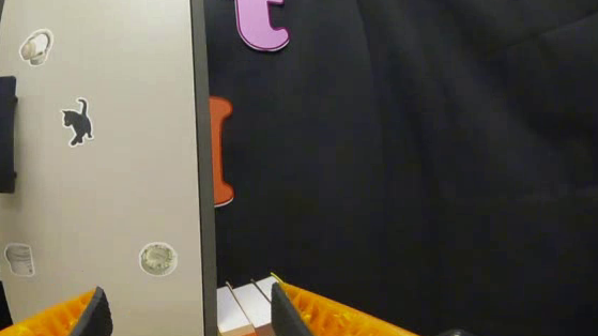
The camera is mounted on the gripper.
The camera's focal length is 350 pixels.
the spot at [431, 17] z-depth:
802 mm.
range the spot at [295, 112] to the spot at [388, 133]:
287 mm.
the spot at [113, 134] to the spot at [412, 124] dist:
786 mm.
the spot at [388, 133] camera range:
972 mm.
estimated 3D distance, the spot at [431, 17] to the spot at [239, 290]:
858 mm.
